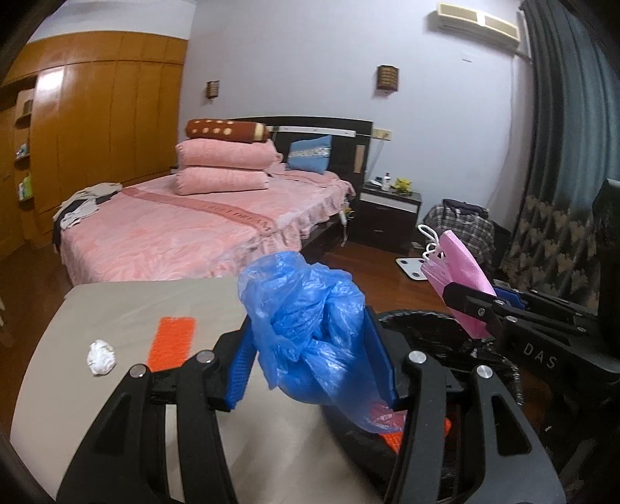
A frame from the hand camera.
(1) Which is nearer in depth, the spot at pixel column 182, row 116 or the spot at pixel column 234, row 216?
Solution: the spot at pixel column 234, row 216
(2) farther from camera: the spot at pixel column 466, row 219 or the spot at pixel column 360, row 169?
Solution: the spot at pixel column 360, row 169
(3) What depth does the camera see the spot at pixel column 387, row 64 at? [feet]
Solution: 5 ft
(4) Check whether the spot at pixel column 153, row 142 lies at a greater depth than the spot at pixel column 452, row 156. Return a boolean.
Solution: true
